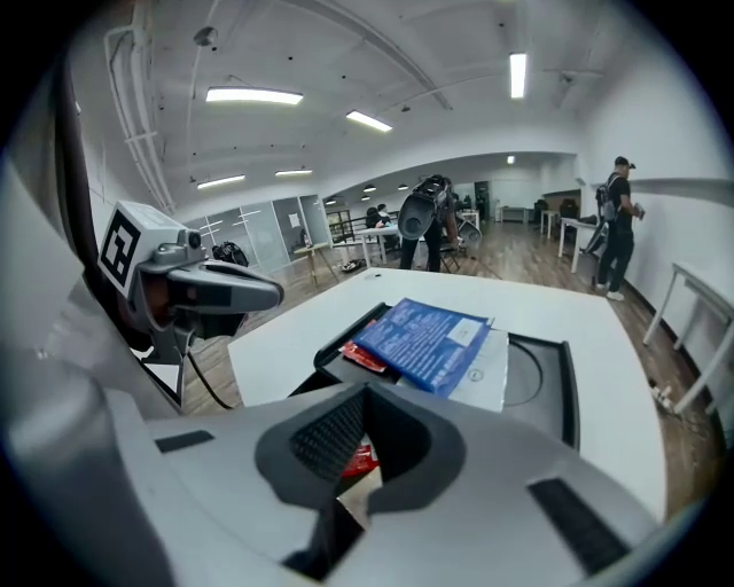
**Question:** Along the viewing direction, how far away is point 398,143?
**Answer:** 11.2 feet

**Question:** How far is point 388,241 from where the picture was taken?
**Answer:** 11.5 feet

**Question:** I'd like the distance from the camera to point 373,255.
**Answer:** 12.9 feet

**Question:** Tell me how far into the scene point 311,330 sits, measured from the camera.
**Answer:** 1.3 feet

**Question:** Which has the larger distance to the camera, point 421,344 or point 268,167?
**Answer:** Point 268,167

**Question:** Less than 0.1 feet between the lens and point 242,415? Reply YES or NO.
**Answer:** NO

